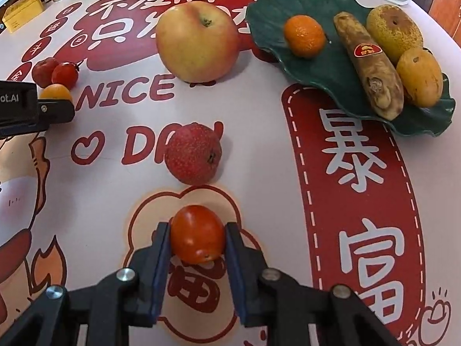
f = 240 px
> If a crop box centered on the red tomato at (x=196, y=232) were slid until it was centered on the mandarin at (x=304, y=36), would it slide left or right?
right
> If you read the image row by row starting at the bottom edge, which of the red tomato at (x=196, y=232) or the spotted banana at (x=368, y=63) comes up first?
the red tomato
> Scanning upward from the bottom edge of the image, which of the big apple at (x=196, y=42) or the bumpy red fruit at (x=193, y=153) do you hit first?
the bumpy red fruit
> If the robot grabbed the mandarin at (x=304, y=36) when it meant to grab the bumpy red fruit at (x=193, y=153), did it err to the right or left?
right
> A person stands in front of the camera, facing it. Which of their hands, left or right, is nearer to the green leaf-shaped plate at (x=320, y=70)?
left
> With columns numbered from the left edge, is the column shift that would bring the spotted banana at (x=368, y=63) to the centre positive or negative?
negative
